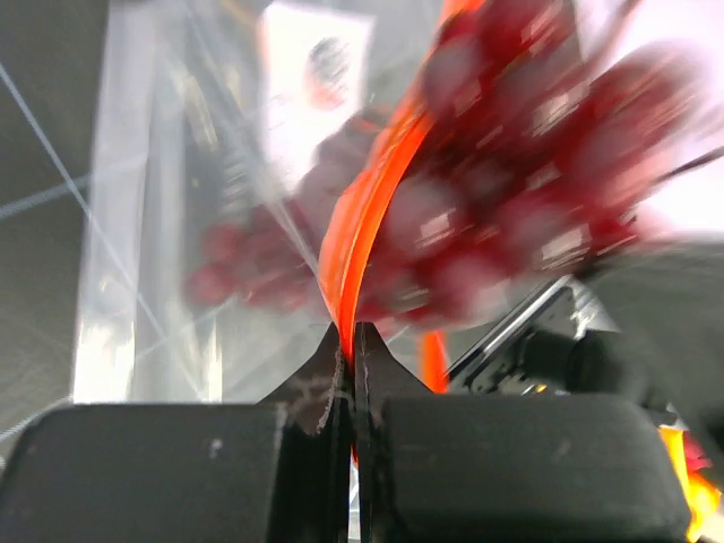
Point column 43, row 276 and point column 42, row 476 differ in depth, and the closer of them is point column 42, row 476.
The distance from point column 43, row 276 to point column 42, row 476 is 0.265 m.
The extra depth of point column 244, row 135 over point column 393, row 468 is 0.269 m.
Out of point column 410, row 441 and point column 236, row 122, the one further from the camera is point column 236, row 122.
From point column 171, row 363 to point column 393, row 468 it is 0.292 m.
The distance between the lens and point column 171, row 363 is 0.292 m.
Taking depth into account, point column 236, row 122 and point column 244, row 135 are 0.009 m apart.
